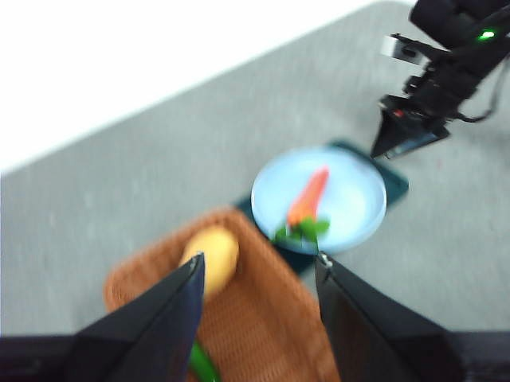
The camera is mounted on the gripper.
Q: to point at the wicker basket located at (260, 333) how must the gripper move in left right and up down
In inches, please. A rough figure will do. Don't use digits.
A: zero inches to the right; ten inches down
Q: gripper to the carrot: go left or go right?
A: right
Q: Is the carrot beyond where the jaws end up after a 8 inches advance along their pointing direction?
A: yes
